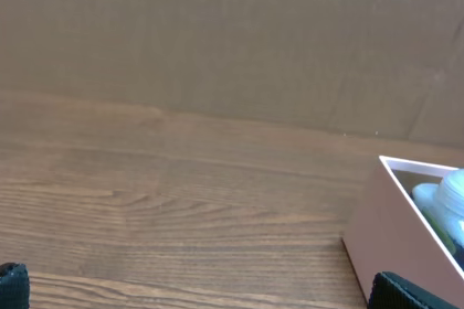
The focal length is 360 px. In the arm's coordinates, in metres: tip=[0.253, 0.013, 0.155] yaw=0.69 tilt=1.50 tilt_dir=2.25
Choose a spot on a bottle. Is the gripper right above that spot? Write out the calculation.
Bottle: at (463, 205)
Where the gripper would land: below the picture
Error right in the picture ≈ 0.195 m
Error up in the picture ≈ 0.133 m
Picture right, in the arm's axes = (cos(yaw), sin(yaw)) = (cos(0.69), sin(0.69)) = (0.771, 0.637)
Picture up, in the arm's axes = (-sin(yaw), cos(yaw)) = (-0.637, 0.771)
Move = error right × picture right + error up × picture up = 0.195 × (0.771, 0.637) + 0.133 × (-0.637, 0.771) = (0.066, 0.227) m
Goal = tip + move = (0.253, 0.013) + (0.066, 0.227) = (0.319, 0.240) m
Distance to move = √(0.066² + 0.227²) = 0.236 m
Lined up (within 0.02 m)? 0.236 ≥ 0.02, so no
